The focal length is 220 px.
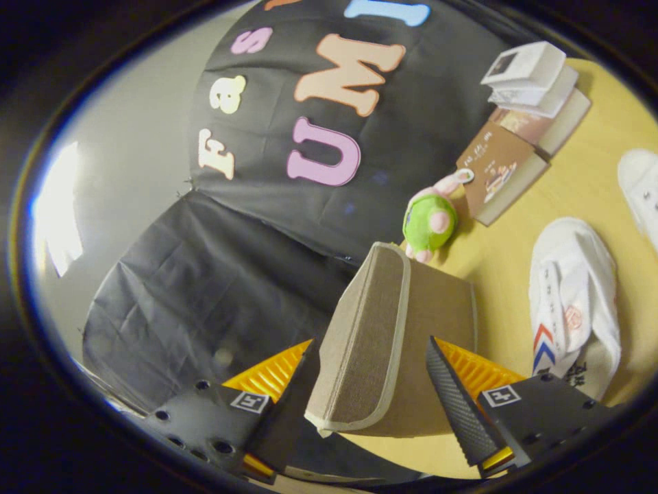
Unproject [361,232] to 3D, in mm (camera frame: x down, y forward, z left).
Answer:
(-78, 1021, -147)

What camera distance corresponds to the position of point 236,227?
119.9 centimetres

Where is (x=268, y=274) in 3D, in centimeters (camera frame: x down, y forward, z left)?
(14.3, 101.8, 28.6)

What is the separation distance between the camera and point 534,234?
0.203 meters

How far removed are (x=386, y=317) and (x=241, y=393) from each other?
16.7 cm

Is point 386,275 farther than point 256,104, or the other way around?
point 256,104

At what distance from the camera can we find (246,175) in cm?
106.4

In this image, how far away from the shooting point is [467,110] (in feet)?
1.585

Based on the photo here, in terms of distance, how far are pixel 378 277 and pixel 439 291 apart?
9.1cm

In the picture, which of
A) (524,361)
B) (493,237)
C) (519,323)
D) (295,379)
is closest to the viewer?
(295,379)

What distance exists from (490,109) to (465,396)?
2.654 feet

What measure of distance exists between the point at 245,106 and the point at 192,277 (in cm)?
92.3

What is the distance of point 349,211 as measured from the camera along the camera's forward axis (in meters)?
0.972

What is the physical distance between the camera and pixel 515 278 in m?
0.214

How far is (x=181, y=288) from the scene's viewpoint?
88.2 centimetres

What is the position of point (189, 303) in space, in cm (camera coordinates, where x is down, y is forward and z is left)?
(27.1, 84.1, 64.3)

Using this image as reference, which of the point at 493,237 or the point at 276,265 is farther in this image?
the point at 276,265

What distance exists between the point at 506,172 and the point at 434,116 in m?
0.457

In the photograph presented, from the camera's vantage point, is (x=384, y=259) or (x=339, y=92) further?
(x=339, y=92)

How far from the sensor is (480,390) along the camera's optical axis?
0.194 ft

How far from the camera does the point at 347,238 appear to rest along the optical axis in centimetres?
108.2

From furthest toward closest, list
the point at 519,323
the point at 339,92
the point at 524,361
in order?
the point at 339,92 → the point at 519,323 → the point at 524,361

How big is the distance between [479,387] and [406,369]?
0.417 feet
